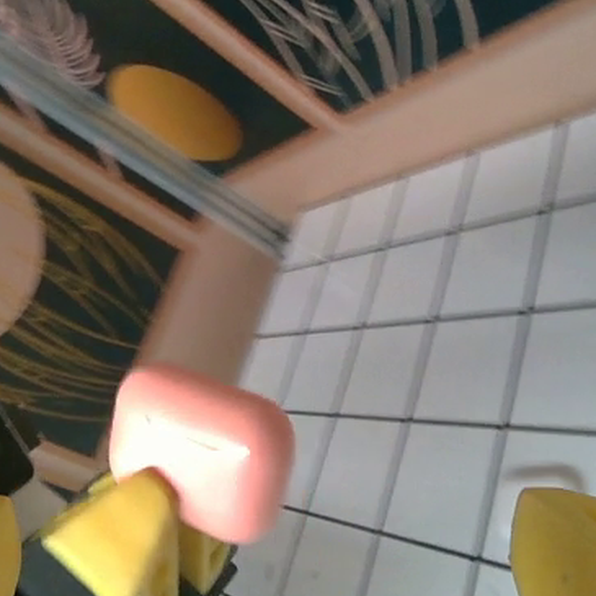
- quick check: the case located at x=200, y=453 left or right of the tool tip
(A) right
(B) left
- (B)
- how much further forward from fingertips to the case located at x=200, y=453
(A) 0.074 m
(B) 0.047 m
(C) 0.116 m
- (A)
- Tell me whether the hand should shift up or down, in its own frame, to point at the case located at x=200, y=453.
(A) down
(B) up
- (A)
